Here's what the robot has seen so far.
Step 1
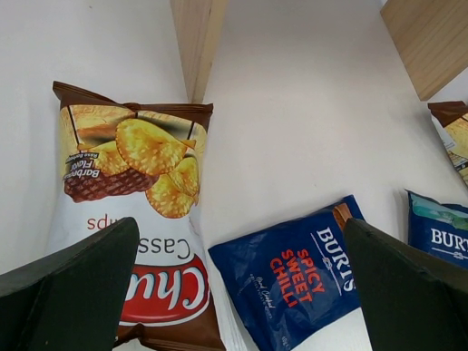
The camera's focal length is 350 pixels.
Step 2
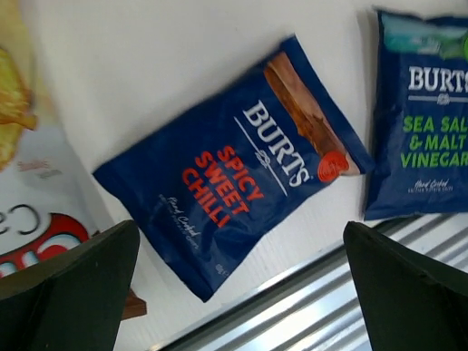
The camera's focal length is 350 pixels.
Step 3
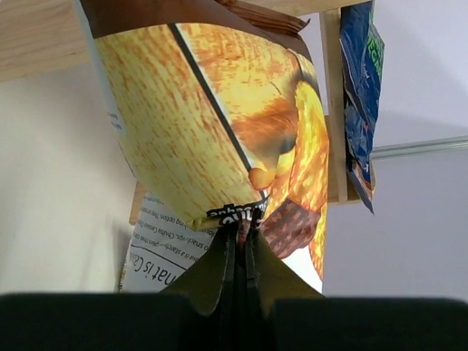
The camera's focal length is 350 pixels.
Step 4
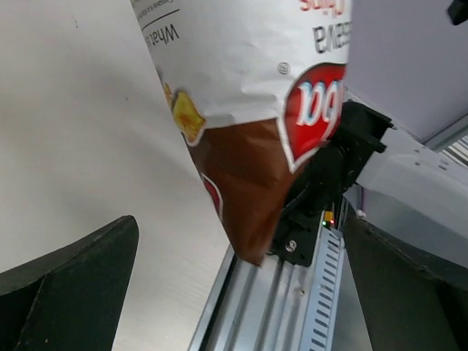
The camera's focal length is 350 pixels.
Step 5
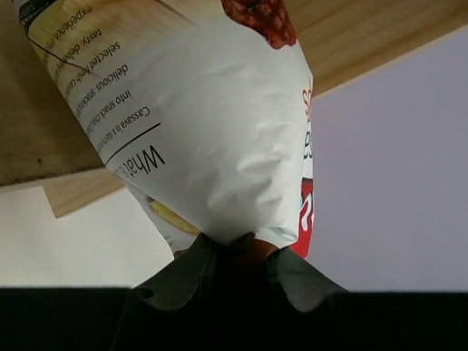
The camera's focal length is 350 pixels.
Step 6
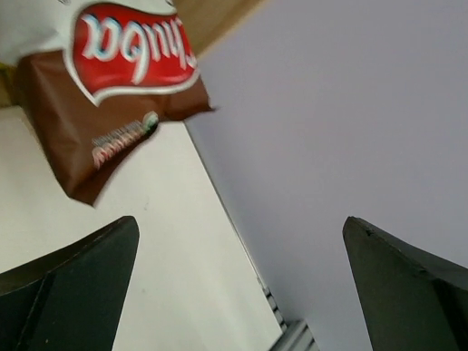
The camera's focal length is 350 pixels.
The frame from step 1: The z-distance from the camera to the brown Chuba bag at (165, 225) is 32.6 centimeters.
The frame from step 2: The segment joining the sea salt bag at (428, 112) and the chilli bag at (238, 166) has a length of 18.6 centimeters.
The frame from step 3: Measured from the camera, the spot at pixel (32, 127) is 51.2 centimeters away.
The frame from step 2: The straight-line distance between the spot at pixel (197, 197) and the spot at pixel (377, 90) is 19.7 centimeters.
